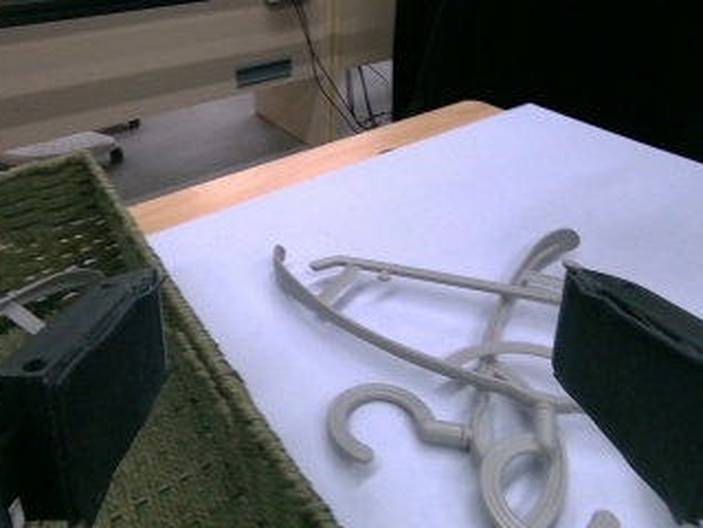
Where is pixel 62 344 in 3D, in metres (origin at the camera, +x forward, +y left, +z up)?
(0.064, 0.041, -0.011)

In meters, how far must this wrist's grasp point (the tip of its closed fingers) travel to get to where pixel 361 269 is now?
0.28

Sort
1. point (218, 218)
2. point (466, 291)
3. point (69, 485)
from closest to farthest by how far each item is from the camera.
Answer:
point (69, 485) → point (466, 291) → point (218, 218)

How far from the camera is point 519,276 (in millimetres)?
394

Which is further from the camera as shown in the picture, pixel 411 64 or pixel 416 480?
pixel 411 64

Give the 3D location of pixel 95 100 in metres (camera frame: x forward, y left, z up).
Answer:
(1.269, 0.715, 0.458)

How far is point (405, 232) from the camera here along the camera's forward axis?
0.46 metres

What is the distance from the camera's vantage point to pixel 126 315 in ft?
0.25

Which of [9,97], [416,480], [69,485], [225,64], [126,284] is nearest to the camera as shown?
[69,485]

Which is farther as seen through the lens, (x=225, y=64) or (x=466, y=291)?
(x=225, y=64)

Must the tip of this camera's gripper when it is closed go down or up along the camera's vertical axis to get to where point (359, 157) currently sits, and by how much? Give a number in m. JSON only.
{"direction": "up", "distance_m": 0.144}

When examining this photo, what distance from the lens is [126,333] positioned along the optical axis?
76 mm

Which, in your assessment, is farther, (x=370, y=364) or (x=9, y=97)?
(x=9, y=97)

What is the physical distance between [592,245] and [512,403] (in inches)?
8.28

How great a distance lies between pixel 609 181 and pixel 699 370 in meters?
0.54

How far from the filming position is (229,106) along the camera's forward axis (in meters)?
2.27

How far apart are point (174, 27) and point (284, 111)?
756mm

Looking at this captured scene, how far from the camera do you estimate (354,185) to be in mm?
522

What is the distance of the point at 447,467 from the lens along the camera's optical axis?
27.6cm

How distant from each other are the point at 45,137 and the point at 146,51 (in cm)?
36.6

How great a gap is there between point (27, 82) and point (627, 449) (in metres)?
1.46

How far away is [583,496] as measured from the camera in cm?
26.8

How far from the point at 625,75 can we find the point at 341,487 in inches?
41.65

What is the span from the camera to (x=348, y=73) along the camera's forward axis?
1.85 m

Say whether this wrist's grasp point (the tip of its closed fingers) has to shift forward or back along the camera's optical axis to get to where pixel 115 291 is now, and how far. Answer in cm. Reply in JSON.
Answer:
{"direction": "back", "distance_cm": 3.3}

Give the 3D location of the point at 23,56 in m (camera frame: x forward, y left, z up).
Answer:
(1.106, 0.812, 0.515)

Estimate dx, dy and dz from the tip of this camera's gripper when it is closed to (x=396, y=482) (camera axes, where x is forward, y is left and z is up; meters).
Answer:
(0.153, -0.025, -0.114)
